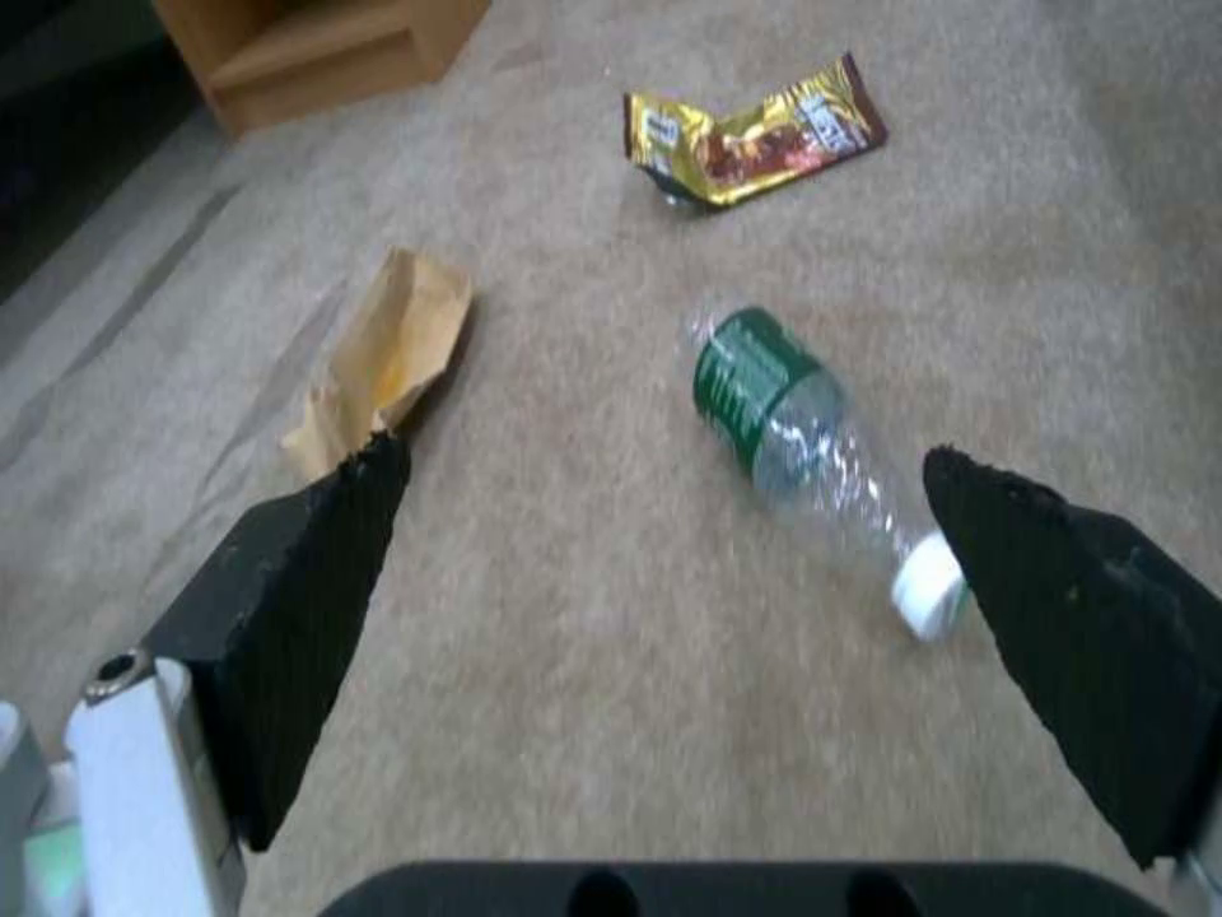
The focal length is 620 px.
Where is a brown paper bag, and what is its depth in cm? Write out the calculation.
Pixel: (396, 345)
Edge pixels: (337, 349), (419, 397)
Apparent size = √((419 − 337)² + (397 − 349)²) = 95 px
Actual size ≈ 6.2 cm
Depth = focal length × actual size / apparent size = 620 × 6.2 / 95 = 40.5 cm
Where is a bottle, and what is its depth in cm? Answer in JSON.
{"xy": [774, 403], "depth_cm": 29.3}
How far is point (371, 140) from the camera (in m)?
0.787
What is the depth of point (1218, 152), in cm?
37.0
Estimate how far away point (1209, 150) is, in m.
0.373
